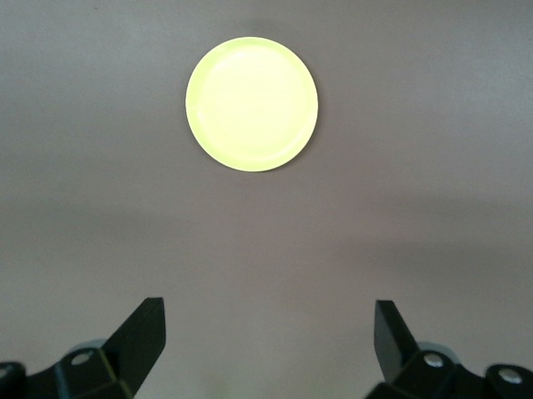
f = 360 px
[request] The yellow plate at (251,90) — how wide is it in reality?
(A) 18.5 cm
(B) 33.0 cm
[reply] A
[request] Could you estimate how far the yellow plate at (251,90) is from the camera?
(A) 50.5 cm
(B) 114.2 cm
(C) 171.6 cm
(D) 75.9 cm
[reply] A
